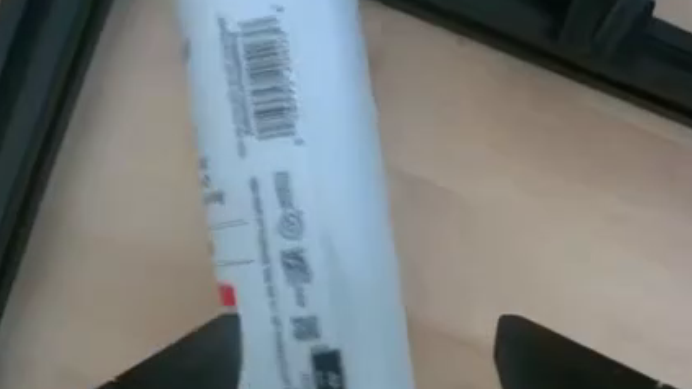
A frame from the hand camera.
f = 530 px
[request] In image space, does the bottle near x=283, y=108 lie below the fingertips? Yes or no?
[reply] No.
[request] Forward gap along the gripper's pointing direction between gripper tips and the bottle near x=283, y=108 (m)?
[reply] 0.023 m.
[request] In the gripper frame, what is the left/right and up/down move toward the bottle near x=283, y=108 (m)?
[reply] Left: 0.021 m, up: 0.042 m.
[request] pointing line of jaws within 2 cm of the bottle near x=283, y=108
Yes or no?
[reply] No.
